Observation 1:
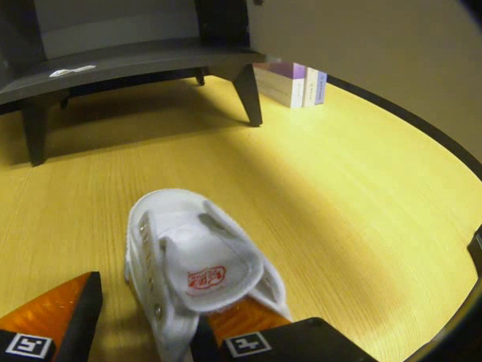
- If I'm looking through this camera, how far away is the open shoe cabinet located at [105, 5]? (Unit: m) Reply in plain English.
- Maybe 0.359 m.
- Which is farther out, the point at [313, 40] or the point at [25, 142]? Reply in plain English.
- The point at [25, 142] is further away.
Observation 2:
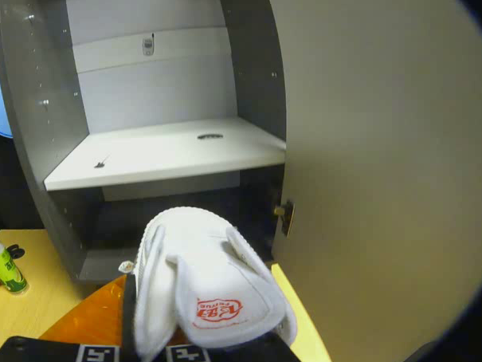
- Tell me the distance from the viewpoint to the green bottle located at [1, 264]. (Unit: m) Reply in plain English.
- That's 0.323 m.
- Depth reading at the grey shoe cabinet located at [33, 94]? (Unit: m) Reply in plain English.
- It's about 0.241 m away.
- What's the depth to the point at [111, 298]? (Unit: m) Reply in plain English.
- 0.102 m, roughly.
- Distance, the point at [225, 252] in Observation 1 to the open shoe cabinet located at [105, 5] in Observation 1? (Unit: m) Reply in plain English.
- ~0.549 m
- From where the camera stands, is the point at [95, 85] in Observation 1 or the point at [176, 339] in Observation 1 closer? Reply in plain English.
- That would be the point at [176, 339] in Observation 1.
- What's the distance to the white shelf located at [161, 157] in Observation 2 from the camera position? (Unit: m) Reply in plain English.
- Maybe 0.342 m.
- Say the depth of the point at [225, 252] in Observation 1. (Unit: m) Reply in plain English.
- About 0.157 m from the camera.
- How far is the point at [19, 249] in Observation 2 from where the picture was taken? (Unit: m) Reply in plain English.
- Estimated at 0.490 m.
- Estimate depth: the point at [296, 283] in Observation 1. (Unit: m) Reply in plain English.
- It's roughly 0.194 m from the lens.
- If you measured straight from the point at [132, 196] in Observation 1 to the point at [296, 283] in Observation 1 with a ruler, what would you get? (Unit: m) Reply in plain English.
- 0.185 m or so.
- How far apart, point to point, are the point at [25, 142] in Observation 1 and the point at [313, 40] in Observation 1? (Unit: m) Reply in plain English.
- My estimate is 0.444 m.
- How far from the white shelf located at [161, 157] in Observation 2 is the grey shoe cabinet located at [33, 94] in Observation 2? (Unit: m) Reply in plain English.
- Close to 0.207 m.
